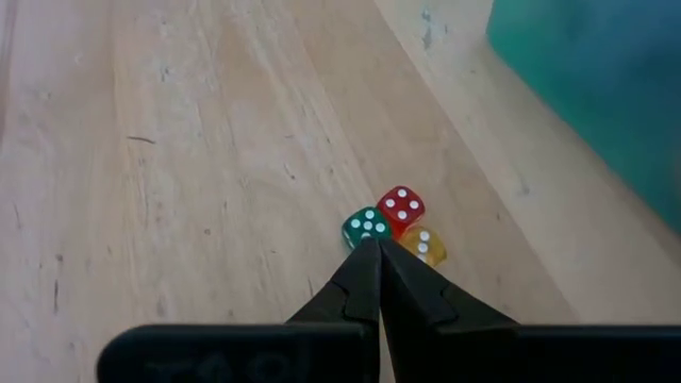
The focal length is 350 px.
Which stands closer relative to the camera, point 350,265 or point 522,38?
point 350,265

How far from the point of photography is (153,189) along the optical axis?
0.127 m

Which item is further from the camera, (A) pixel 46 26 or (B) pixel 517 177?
(A) pixel 46 26

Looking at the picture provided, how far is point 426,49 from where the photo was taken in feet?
0.548

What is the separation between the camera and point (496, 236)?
12.5 centimetres

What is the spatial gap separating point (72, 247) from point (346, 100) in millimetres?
115

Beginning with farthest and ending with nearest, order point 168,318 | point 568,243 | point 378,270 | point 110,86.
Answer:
point 110,86
point 568,243
point 168,318
point 378,270

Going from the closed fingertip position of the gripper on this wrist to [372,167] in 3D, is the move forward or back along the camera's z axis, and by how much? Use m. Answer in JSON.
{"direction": "forward", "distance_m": 0.027}

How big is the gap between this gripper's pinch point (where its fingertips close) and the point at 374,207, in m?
0.014

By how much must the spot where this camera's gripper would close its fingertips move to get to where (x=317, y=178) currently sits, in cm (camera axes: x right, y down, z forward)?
(-2.0, -2.4, 2.3)

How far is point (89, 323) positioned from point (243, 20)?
0.144 metres

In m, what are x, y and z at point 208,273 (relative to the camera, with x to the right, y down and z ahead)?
(-0.044, 0.026, 0.112)

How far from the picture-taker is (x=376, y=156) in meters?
0.139

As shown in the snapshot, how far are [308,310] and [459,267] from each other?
7.3cm

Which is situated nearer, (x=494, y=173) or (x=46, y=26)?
(x=494, y=173)

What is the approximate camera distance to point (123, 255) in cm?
11.4

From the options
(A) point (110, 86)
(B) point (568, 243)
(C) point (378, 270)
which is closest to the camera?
(C) point (378, 270)

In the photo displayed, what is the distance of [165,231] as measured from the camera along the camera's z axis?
0.389 ft

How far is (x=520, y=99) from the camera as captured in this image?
0.155 metres

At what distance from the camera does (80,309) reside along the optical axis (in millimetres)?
104

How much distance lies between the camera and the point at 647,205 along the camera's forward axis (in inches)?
5.27

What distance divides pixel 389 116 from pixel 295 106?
0.041 meters

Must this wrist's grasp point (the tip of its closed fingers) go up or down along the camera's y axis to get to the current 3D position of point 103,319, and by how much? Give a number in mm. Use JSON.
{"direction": "down", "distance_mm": 20}

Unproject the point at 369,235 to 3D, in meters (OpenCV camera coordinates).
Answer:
(0.009, 0.014, 0.112)

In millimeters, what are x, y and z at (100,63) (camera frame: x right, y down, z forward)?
(-108, -58, 153)

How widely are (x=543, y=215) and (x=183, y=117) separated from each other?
14.8 centimetres
